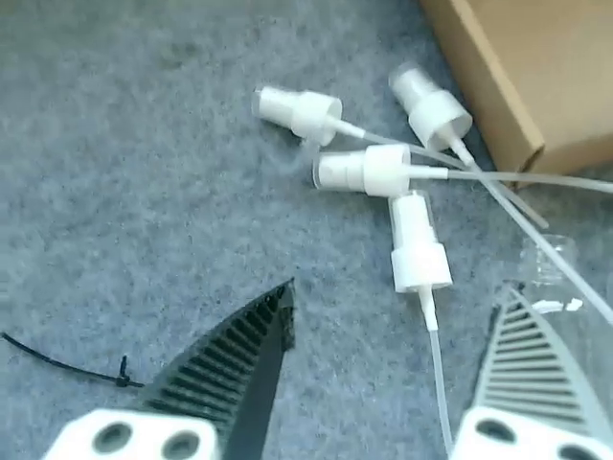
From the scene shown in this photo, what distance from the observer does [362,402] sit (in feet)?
0.60

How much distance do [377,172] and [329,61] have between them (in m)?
0.08

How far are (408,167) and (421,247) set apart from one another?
0.114 feet

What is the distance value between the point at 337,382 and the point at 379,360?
2.0 cm

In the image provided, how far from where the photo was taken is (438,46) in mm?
217

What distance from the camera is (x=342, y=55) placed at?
0.23m

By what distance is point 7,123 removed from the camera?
0.27 metres

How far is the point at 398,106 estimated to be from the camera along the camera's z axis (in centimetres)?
21.3

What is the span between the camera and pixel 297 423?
7.28 inches

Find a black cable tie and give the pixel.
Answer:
(57, 364)

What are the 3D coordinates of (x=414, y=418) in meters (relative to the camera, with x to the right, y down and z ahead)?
(0.044, 0.077, 0.176)

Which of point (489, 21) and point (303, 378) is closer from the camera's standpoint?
point (303, 378)

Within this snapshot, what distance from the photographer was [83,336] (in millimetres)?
217

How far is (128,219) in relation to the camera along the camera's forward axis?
0.751 feet

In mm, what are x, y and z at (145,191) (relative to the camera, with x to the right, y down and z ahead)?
(-86, -20, 231)

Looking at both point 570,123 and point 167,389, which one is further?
point 570,123

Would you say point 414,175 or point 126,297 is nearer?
point 414,175

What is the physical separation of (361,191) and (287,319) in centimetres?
8.7
